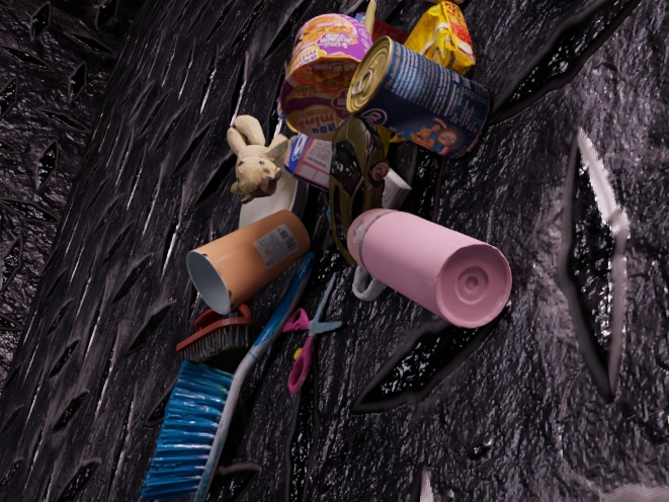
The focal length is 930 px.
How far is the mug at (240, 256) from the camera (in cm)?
102.7
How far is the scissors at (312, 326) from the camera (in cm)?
96.5
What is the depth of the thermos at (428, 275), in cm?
77.2
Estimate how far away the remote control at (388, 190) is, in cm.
95.2
